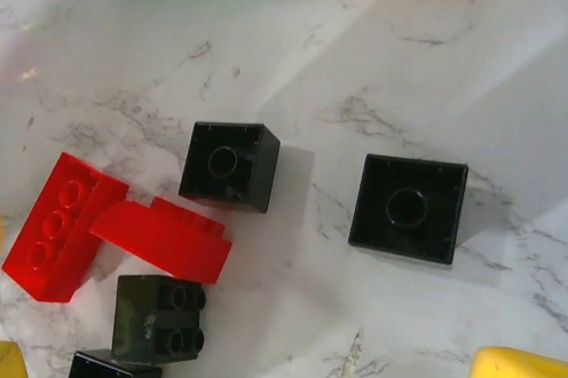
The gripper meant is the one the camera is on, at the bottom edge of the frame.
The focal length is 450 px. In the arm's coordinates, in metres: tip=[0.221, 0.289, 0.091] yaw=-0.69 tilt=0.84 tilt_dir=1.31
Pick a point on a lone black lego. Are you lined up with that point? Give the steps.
Lone black lego: at (410, 207)
Spot straight below the gripper: (341, 357)
Error right in the image ≈ 0.031 m
Error up in the image ≈ 0.046 m
Image right, in the arm's axes = (cos(yaw), sin(yaw)) = (cos(-0.69), sin(-0.69)) = (0.771, -0.637)
Image up, in the arm's axes = (-sin(yaw), cos(yaw)) = (0.637, 0.771)
Move = error right × image right + error up × image up = 0.031 × (0.771, -0.637) + 0.046 × (0.637, 0.771) = (0.053, 0.016) m
New position = tip + move = (0.221, 0.289) + (0.053, 0.016) = (0.274, 0.305) m
Distance to move = √(0.053² + 0.016²) = 0.055 m
Lined up (within 0.02 m)? 0.055 ≥ 0.02, so no
